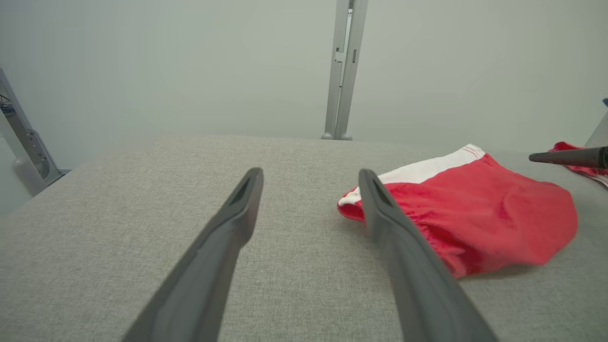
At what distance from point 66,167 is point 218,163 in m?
0.915

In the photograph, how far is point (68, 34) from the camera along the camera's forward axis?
2.000 feet

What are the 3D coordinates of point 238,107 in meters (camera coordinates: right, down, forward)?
(-0.208, -0.176, 0.734)

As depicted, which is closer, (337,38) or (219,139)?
(219,139)

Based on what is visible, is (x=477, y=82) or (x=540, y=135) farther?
(x=540, y=135)

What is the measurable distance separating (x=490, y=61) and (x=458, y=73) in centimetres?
9.6

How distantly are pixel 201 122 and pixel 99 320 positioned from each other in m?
0.668

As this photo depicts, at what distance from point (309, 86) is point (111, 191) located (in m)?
0.558

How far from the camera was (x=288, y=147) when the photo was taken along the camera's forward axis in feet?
1.354

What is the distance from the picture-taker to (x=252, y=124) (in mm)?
765

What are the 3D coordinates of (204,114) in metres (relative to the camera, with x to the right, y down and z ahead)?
(-0.322, -0.156, 0.745)

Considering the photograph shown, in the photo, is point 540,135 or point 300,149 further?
point 540,135

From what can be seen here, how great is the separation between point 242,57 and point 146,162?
0.431 metres

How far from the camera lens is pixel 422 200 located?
235mm

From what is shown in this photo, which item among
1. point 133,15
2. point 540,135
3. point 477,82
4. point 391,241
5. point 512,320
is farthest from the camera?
point 540,135

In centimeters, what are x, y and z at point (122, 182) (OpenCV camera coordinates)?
(-25.1, 2.8, 31.3)

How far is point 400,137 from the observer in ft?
2.608

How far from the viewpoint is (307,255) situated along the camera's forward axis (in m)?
0.223

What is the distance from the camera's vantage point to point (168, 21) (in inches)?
23.82

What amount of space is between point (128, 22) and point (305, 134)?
588 mm

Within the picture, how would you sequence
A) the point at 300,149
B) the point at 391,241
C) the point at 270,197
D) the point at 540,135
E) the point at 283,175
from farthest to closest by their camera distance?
1. the point at 540,135
2. the point at 300,149
3. the point at 283,175
4. the point at 270,197
5. the point at 391,241

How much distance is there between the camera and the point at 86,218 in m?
0.256

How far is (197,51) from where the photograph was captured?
0.645 metres
